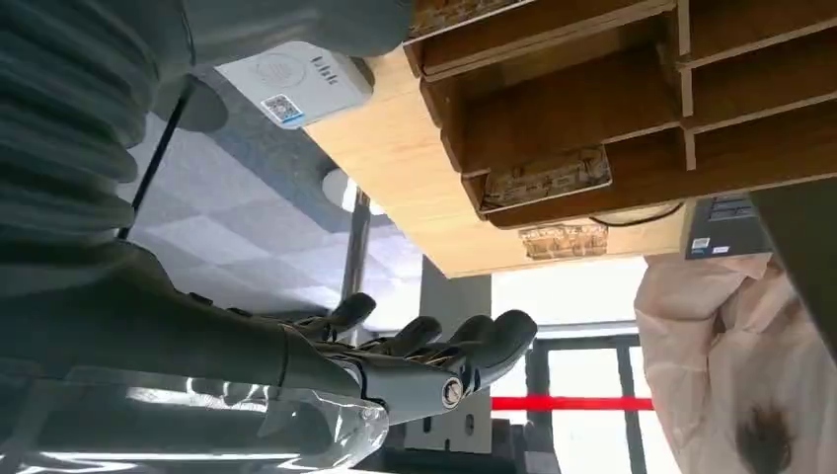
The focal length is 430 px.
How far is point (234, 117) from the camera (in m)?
1.523
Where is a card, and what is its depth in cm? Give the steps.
Pixel: (545, 178)
Edge pixels: (484, 192), (608, 164)
Size in pixels = √((608 - 484)² + (192 - 164)²) = 127 px
Real size ≈ 5.3 cm
Depth = focal length · real size / size in pixels = 430 · 5.3 / 127 = 17.9 cm
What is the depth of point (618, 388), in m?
3.159
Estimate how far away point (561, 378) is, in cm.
332.3
